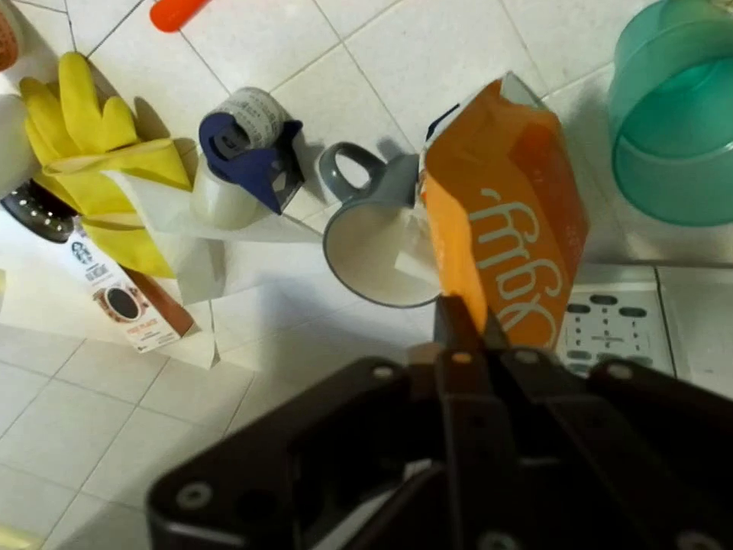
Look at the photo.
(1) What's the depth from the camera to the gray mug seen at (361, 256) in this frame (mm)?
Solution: 438 millimeters.
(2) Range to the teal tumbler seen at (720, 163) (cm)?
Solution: 30.1 centimeters.
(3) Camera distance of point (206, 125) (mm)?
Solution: 421 millimeters.
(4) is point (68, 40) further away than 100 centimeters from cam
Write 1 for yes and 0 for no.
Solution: 0
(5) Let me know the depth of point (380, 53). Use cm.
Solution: 40.7 centimeters.
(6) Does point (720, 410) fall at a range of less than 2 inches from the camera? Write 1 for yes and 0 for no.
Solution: 0
